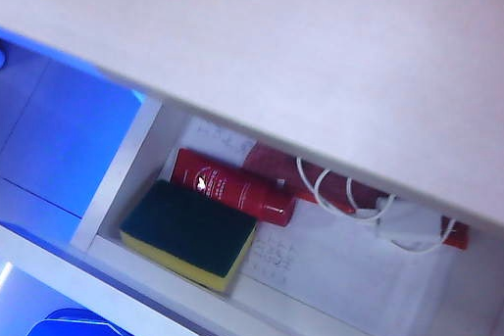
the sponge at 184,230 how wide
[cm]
7.2
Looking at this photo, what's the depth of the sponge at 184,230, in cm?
38.4
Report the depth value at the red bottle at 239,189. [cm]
40.1
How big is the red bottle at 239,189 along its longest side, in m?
0.122
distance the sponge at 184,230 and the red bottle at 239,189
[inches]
2.5
